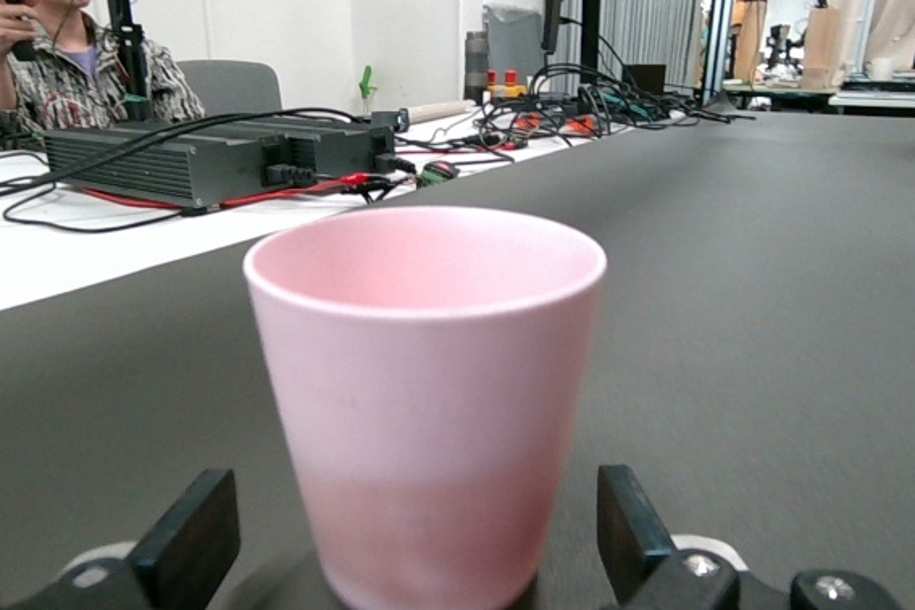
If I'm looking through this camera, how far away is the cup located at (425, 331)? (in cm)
approx. 10.0 centimetres
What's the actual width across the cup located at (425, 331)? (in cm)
approx. 6.1 centimetres
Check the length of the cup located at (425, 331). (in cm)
approx. 9.8 centimetres
